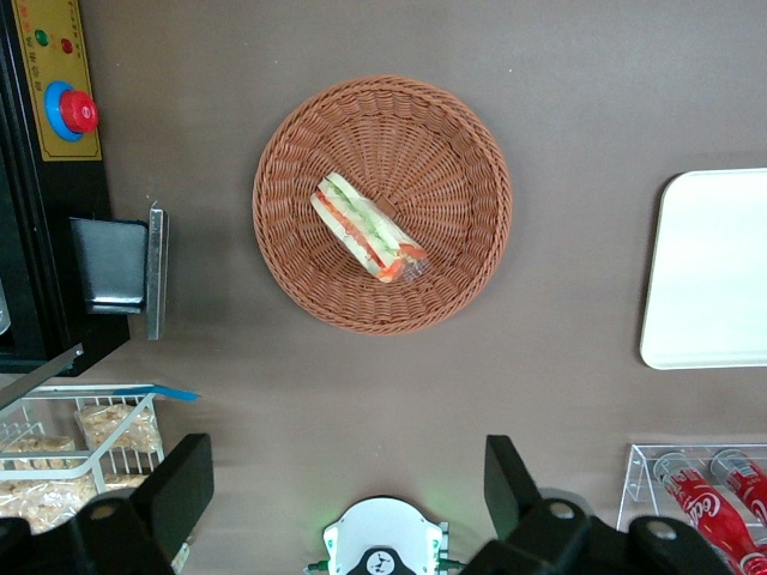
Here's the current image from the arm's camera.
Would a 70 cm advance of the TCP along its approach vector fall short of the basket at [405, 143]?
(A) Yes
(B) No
B
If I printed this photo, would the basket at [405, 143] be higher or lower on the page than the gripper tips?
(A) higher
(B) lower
A
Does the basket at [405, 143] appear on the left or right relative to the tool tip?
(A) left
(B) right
B
